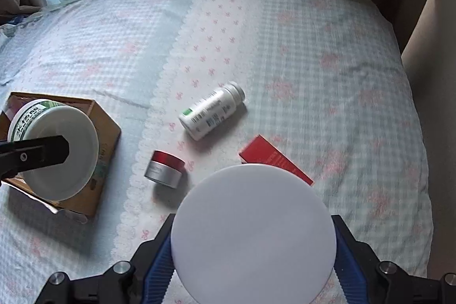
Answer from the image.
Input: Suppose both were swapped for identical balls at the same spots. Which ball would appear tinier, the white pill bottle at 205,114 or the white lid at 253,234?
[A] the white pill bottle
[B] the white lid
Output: [A]
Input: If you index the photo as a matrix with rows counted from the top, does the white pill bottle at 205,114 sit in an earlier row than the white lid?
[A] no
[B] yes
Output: [B]
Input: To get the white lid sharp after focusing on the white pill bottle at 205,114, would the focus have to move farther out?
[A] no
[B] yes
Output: [A]
